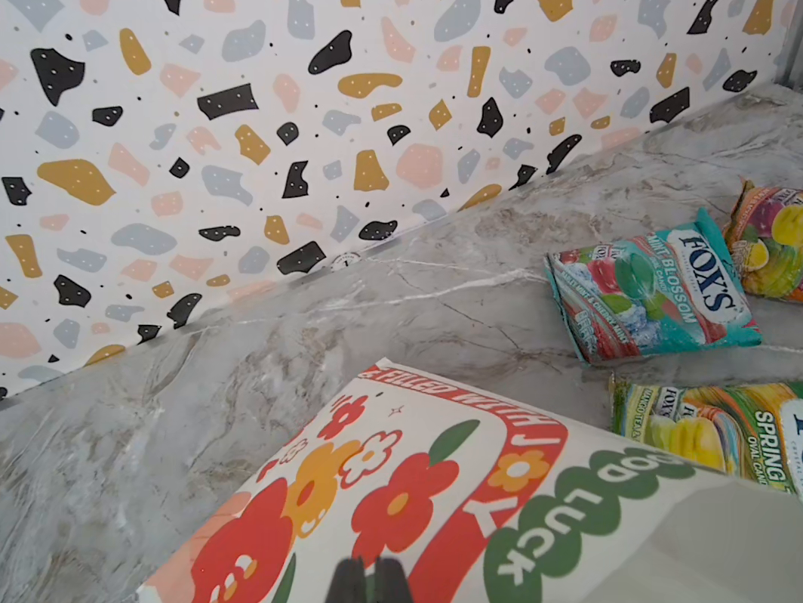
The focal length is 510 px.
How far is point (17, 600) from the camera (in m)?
0.422
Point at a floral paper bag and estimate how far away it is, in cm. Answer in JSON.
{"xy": [509, 501], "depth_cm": 13.9}
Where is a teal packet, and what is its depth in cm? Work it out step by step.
Position in the image: (650, 293)
Edge pixels: (567, 325), (736, 274)
Size in the image = √((736 − 567)² + (325 − 274)²) = 177 px
Actual size ≈ 14.4 cm
Depth = focal length × actual size ÷ size in the image = 510 × 14.4 ÷ 177 = 41.5 cm
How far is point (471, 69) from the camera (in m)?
0.540
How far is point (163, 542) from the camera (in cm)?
42.6
